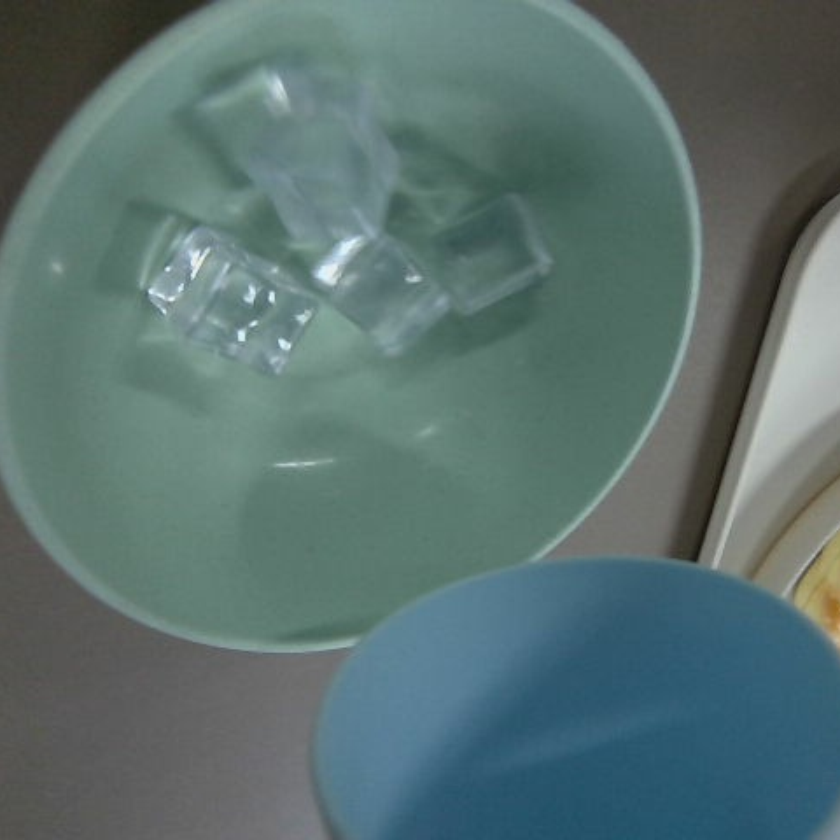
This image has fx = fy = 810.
- Does the ice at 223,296 measure narrower than 1 centimeter?
- Nope.
- Against the bowl at 242,508, is the light blue cup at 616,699 positioned right or left in this shot?
- Right.
- Direction check: does moving the ice to the light blue cup mean going left or right in the image?
- Right.
- In image coordinates, must the bowl at 242,508 move up or down to reach the light blue cup?
- Down.
